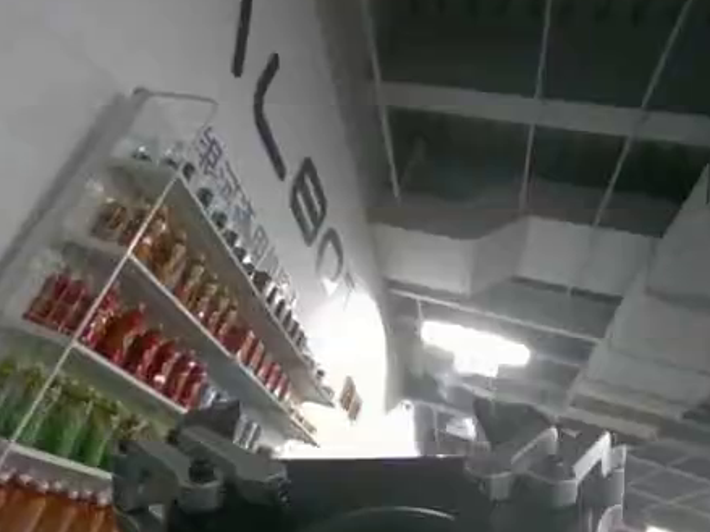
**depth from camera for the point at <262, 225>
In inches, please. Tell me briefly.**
Relative to the camera, the point at <262, 225> sits at a depth of 127.4 inches.

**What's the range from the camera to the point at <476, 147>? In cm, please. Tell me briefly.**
From the lens, the point at <476, 147> is about 483.8 centimetres away.

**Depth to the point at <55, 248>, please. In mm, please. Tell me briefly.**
Looking through the camera, the point at <55, 248> is about 1688 millimetres away.

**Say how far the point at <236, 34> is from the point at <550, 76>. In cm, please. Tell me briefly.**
From the point at <236, 34> to the point at <550, 76> it is 222.4 centimetres.

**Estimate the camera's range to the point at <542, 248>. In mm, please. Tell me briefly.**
The estimated depth of the point at <542, 248> from the camera is 4956 millimetres.

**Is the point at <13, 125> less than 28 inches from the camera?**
No.

